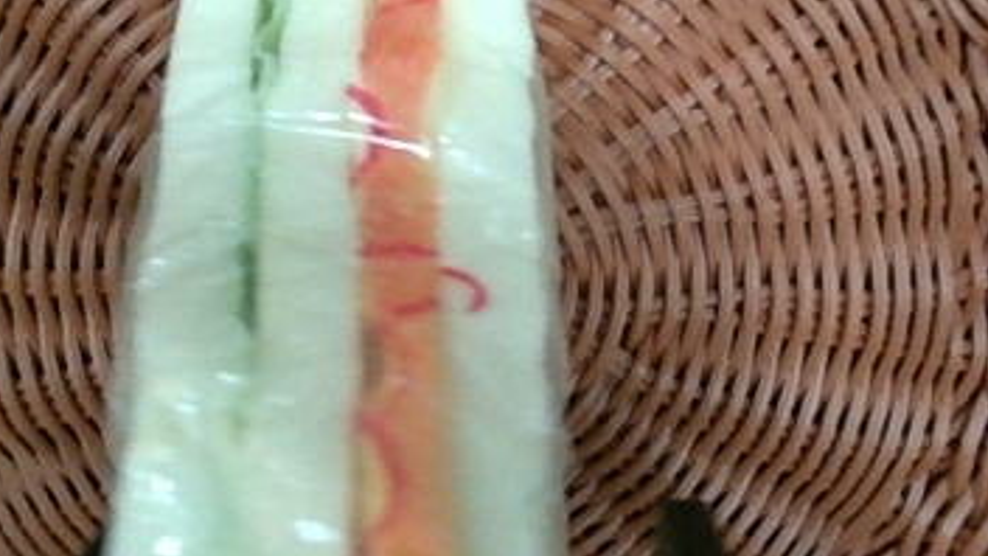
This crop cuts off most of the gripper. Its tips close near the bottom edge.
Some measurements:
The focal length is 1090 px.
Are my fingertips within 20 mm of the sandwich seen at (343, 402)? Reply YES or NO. NO
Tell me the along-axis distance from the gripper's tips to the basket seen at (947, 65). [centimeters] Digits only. 5.0
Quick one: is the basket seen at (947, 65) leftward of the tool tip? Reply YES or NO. NO
